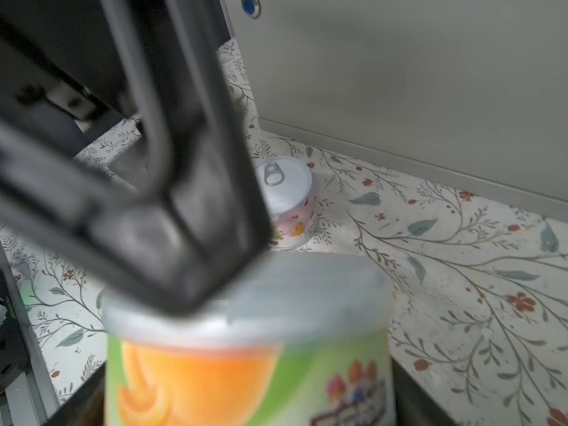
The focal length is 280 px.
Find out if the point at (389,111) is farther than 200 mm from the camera yes
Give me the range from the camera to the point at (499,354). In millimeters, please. 231
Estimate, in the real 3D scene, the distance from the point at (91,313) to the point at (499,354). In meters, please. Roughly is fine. 0.39
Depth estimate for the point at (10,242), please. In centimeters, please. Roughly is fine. 42
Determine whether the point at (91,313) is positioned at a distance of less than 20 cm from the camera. no
